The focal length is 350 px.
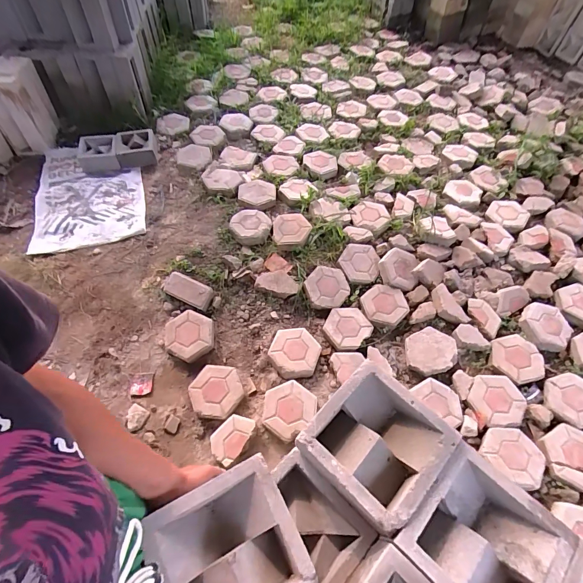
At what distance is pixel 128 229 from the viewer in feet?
5.437

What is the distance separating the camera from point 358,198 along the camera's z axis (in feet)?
6.043

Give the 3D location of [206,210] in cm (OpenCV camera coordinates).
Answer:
(-42.6, -40.8, 176.6)

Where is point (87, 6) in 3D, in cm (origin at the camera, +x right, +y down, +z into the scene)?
(-83.3, -116.1, 143.6)

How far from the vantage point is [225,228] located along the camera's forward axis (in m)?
1.649

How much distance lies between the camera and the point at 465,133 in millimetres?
2211

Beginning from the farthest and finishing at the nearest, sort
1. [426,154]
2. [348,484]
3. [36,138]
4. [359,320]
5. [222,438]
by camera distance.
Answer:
[426,154]
[36,138]
[359,320]
[222,438]
[348,484]

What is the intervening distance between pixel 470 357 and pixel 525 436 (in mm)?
331

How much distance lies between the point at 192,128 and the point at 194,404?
5.008ft

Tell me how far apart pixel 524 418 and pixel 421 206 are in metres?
1.035

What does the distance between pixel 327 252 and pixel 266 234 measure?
0.299 metres

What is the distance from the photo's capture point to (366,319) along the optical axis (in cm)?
153.0

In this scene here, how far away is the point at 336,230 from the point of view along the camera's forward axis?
65.60 inches

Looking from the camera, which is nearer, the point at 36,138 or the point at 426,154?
the point at 36,138

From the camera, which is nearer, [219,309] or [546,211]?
[219,309]

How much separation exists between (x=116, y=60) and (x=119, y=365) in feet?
4.615

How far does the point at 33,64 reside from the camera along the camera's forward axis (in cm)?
164.3

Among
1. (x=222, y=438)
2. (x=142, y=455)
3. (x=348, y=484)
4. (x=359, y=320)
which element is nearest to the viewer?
(x=142, y=455)

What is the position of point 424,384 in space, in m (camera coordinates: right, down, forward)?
(0.512, 0.355, 1.351)

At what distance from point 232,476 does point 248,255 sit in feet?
3.855

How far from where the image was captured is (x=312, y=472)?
25.15 inches

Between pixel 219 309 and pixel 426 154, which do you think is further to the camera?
pixel 426 154

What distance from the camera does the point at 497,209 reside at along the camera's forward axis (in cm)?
183.4
